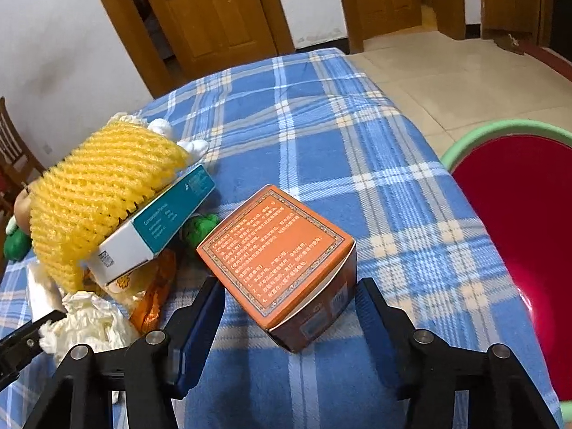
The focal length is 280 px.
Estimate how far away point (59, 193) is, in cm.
10.9
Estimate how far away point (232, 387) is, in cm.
10.9
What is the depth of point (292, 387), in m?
0.10
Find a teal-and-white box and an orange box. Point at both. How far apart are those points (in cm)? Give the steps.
Teal-and-white box: pixel (147, 231), depth ≈ 10.7 cm
Orange box: pixel (287, 265), depth ≈ 9.4 cm
Difference across the image ≈ 6.1 cm
Depth difference = 10.7 - 9.4 = 1.3 cm
Distance = sqrt(difference across the image^2 + depth difference^2) = sqrt(6.1^2 + 1.3^2) = 6.2 cm
